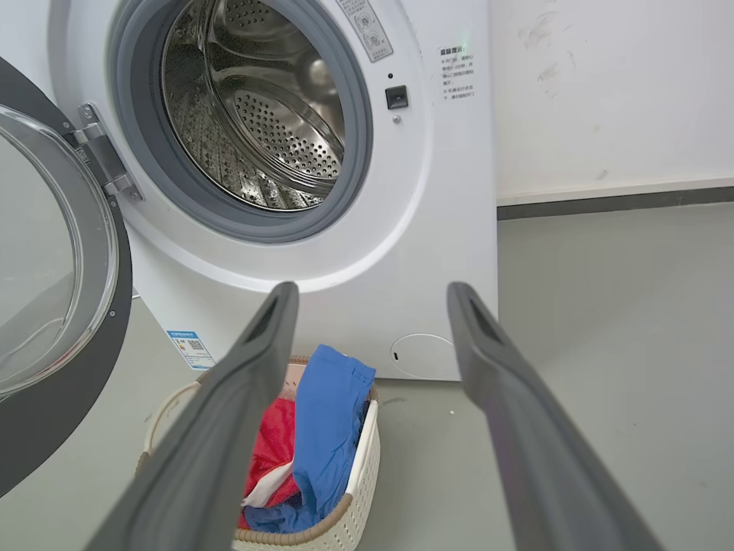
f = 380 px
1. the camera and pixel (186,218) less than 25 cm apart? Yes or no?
no
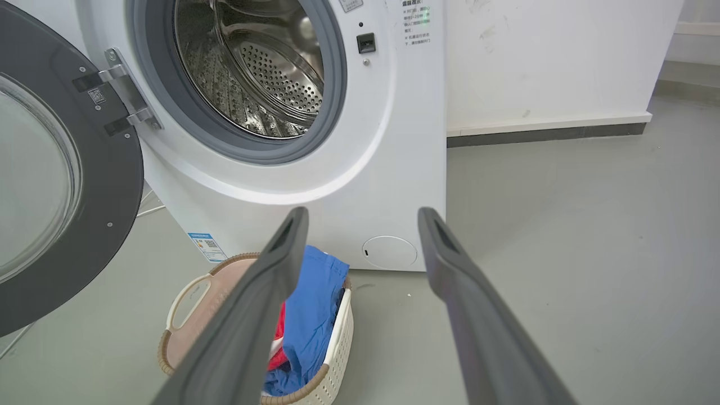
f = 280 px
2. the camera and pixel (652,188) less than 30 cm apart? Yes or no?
no
